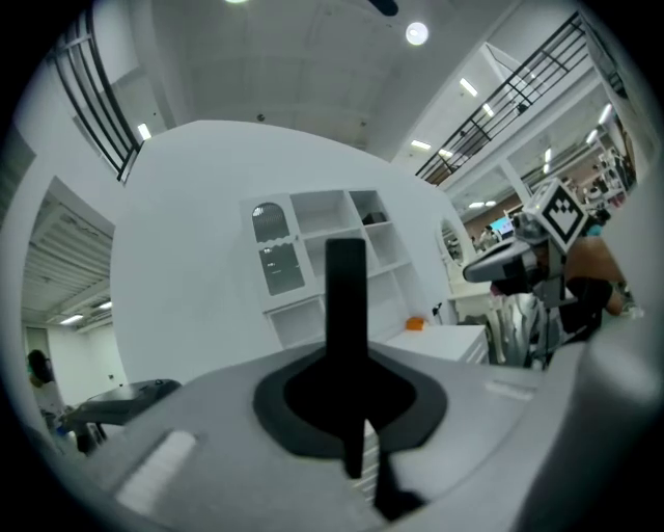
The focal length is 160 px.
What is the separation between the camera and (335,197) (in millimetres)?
1180

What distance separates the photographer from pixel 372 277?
1.289m

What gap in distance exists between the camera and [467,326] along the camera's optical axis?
81.3 centimetres

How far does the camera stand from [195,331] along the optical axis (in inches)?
32.02

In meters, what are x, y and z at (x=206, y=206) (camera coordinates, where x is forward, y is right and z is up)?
(1.039, -1.072, 0.493)

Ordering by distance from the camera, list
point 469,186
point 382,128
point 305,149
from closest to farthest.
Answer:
point 305,149, point 469,186, point 382,128

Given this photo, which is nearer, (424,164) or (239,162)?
(239,162)

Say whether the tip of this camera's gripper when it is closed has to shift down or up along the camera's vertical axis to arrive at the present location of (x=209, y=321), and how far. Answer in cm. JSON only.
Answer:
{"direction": "down", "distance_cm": 32.6}

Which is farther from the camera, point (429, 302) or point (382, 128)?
point (382, 128)

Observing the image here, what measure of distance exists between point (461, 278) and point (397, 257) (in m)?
0.972

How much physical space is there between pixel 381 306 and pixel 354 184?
3.991 feet

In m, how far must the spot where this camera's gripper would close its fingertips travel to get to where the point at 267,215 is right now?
0.975

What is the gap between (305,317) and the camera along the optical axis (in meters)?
1.052

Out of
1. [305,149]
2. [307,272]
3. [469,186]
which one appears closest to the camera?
[307,272]

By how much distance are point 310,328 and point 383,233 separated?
0.921 metres

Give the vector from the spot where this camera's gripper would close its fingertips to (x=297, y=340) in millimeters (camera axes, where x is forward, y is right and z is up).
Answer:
(886, -275, -458)

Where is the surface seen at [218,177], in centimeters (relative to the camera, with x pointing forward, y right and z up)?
(112.8, -108.3, 81.3)

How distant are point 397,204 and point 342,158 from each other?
2.690 ft

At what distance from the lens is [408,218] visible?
159.7 cm

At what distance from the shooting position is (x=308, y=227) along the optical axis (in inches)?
49.21

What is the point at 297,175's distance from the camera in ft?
4.417

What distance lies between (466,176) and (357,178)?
3075mm

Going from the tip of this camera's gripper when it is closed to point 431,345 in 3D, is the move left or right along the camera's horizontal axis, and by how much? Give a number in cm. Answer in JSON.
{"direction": "right", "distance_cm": 57.7}

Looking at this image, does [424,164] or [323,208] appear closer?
[323,208]

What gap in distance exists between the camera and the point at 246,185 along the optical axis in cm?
117.8

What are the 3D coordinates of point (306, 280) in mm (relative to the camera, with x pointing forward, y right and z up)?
(869, -167, -82)

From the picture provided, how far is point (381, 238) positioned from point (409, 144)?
13.863 feet
